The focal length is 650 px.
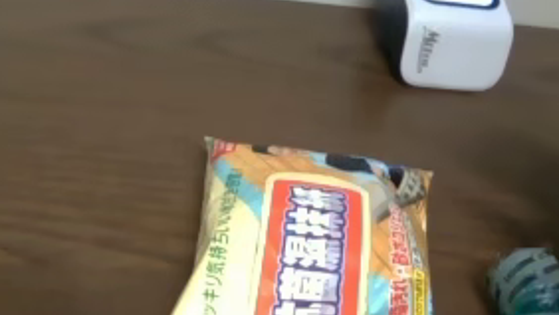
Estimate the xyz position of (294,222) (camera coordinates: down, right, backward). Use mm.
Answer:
(29, 6, -282)

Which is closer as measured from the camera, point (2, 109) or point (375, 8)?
point (2, 109)

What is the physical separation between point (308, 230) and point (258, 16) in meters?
0.32

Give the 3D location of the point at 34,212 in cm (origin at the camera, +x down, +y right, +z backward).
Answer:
(2.9, -12.7, -33.1)

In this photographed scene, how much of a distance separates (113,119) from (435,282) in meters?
0.22

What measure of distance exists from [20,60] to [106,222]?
0.17 m

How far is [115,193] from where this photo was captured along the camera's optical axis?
35.3 cm

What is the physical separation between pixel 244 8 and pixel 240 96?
0.14m

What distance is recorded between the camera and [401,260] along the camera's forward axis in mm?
277

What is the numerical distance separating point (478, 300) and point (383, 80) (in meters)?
0.22

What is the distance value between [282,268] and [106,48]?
0.28m

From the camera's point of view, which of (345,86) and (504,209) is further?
(345,86)

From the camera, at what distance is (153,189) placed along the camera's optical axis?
362 mm

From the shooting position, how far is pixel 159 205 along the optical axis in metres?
0.35

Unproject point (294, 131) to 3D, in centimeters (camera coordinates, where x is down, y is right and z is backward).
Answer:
(-1.7, 1.0, -43.0)

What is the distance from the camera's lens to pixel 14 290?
11.45 inches

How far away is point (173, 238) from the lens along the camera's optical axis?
1.092 feet

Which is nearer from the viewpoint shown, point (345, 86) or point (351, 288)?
point (351, 288)

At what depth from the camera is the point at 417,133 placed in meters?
0.45

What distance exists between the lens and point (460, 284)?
0.34 meters

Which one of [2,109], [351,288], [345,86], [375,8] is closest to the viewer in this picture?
[351,288]

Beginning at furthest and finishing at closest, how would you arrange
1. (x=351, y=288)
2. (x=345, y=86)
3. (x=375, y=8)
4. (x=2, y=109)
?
1. (x=375, y=8)
2. (x=345, y=86)
3. (x=2, y=109)
4. (x=351, y=288)

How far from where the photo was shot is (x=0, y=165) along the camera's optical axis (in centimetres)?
35.6
